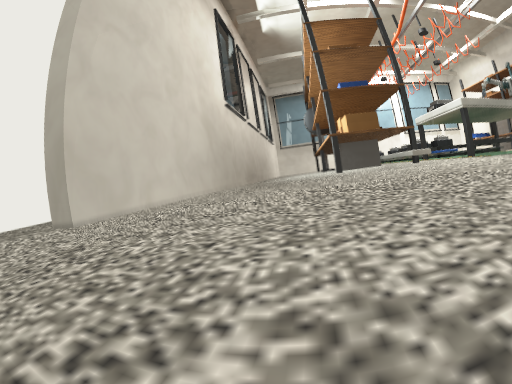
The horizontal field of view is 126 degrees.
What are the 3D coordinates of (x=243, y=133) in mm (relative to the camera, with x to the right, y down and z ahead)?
(-263, -1232, 4801)

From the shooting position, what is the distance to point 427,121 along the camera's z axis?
11.463 ft

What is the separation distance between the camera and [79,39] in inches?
35.81

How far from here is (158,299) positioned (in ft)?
0.63

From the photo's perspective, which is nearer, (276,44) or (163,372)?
(163,372)

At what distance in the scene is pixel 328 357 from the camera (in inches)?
3.90

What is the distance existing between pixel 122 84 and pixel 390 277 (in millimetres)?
1807

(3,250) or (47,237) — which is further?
(47,237)

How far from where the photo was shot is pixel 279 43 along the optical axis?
662.0cm

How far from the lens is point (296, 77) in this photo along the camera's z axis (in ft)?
31.94

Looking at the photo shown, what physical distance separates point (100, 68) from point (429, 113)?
4830 mm

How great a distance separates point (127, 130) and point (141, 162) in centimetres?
26.0

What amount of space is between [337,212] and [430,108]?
4.53 metres

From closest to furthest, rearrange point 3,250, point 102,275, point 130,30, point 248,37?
point 102,275, point 3,250, point 130,30, point 248,37

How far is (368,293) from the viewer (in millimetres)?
154

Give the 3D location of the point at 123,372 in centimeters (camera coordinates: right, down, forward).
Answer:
(-7.8, 10.6, 9.2)

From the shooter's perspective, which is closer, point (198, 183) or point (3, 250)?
point (3, 250)

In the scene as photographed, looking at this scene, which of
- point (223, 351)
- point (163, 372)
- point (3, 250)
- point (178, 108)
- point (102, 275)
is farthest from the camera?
point (178, 108)

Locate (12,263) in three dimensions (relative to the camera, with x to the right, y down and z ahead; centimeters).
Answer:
(-56.0, 16.4, 30.6)

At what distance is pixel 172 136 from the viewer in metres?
2.03

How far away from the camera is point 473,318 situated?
8.1 cm

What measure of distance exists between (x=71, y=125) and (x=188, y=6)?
2.75m

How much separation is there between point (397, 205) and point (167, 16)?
2802mm
